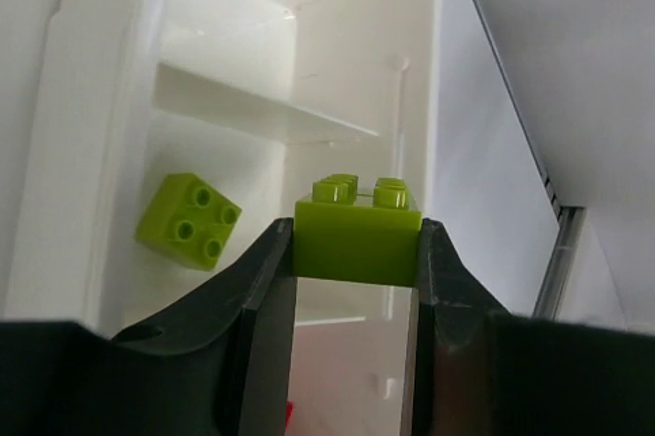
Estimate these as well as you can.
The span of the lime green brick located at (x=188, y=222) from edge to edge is four centimetres.
